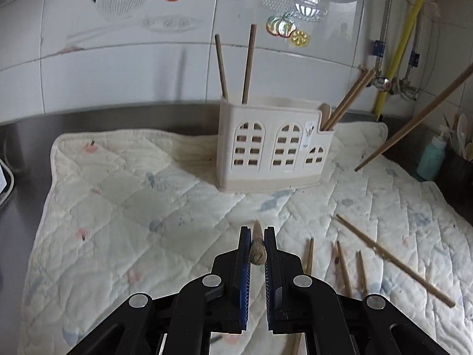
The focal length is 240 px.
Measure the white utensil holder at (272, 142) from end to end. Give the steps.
True span: about 15.7 cm
Opposite edges: (273, 190), (277, 97)
Span in the image = sqrt((277 - 273)^2 + (190 - 97)^2) = 93 px
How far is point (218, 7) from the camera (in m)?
0.340
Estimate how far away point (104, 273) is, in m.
0.206
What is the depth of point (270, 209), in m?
0.356
